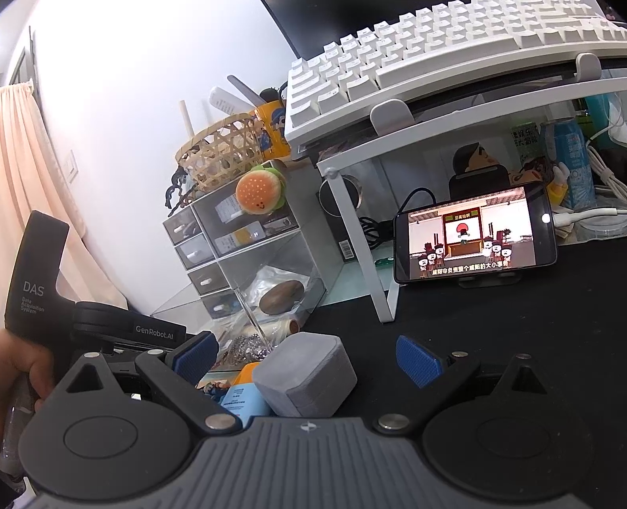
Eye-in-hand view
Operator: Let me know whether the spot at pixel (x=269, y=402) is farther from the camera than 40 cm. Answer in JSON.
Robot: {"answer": false}
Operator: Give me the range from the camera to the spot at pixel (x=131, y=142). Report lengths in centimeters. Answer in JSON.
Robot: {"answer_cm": 59.0}
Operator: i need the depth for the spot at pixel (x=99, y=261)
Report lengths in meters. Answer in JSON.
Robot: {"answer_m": 0.806}
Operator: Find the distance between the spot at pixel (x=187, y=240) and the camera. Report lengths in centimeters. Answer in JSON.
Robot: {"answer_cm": 43.1}
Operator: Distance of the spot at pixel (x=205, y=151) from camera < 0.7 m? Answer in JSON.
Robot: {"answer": true}
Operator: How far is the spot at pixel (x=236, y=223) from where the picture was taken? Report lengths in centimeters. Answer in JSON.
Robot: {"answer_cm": 40.0}
